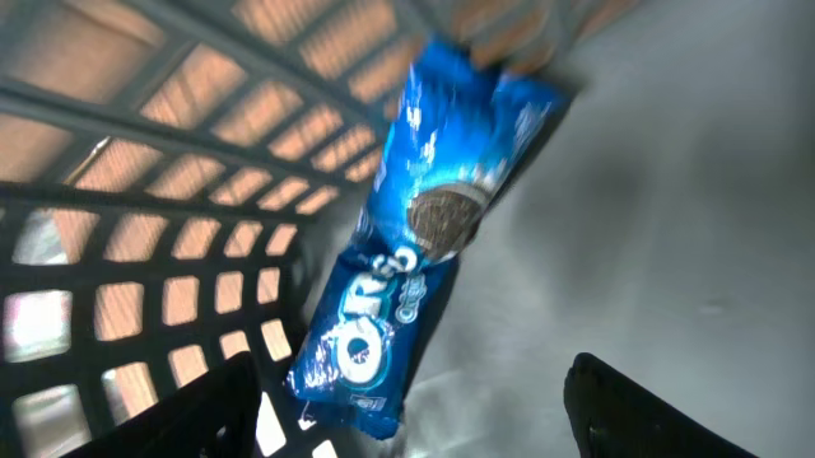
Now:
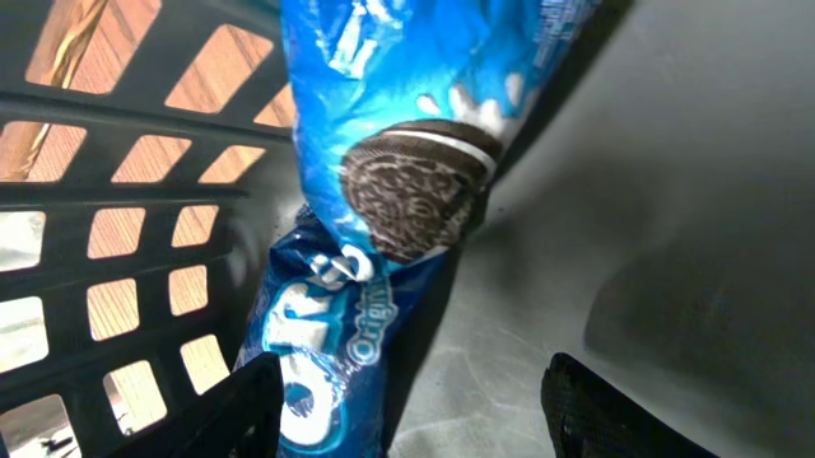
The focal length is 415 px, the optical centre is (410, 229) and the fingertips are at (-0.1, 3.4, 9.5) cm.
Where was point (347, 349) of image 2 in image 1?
[395, 314]
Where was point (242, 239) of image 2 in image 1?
[304, 253]
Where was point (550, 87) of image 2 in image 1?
[515, 163]
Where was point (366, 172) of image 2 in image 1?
[423, 207]
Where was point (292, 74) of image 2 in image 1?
[389, 156]
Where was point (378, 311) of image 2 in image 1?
[414, 291]
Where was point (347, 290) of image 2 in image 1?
[396, 278]
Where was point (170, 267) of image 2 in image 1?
[262, 267]
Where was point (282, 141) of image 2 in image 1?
[351, 190]
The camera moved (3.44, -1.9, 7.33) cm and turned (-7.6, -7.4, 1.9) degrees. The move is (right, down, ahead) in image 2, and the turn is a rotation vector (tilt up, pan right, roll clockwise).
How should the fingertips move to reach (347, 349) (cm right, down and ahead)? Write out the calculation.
In image 1: (395, 314)
Lens distortion: small
Without the rotation = (395, 314) rotated by (7.6, 7.4, -1.9) degrees = (450, 258)
Disparity in x = 450 - 347 = 103 px
Pixels from centre = 450 - 410 = 40 px
Depth = (focal length * move right - pixels from centre * move ahead) / disparity = (415 * 3.44 - 40 * 7.33) / 103 = (1427.6 - 293.2) / 103 = 1134.4 / 103 = 11.0 cm
Right of the camera = (x - centre x) * depth / focal length = (347 - 410) * 11.0 / 415 = -1.7 cm
Down from the camera = (y - centre y) * depth / focal length = (349 - 229) * 11.0 / 415 = 3.2 cm
Offset = (right, down, depth) - fingertips = (-1.7, 3.2, 11.0) - (-0.1, 3.4, 9.5) = (-1.6, -0.2, 1.5) cm
Between the fingers? maybe
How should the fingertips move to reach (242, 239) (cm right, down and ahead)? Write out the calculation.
In image 1: (304, 253)
Lens distortion: small
Without the rotation = (304, 253) rotated by (7.6, 7.4, -1.9) degrees = (360, 200)
Disparity in x = 360 - 242 = 118 px
Pixels from centre = 360 - 410 = -50 px
Depth = (focal length * move right - pixels from centre * move ahead) / disparity = (415 * 3.44 - (-50) * 7.33) / 118 = (1427.6 - (-366.5)) / 118 = 1794.1 / 118 = 15.2 cm
Right of the camera = (x - centre x) * depth / focal length = (242 - 410) * 15.2 / 415 = -6.2 cm
Down from the camera = (y - centre y) * depth / focal length = (239 - 229) * 15.2 / 415 = 0.4 cm
Offset = (right, down, depth) - fingertips = (-6.2, 0.4, 15.2) - (-0.1, 3.4, 9.5) = (-6.1, -3.0, 5.7) cm
Between the fingers? no
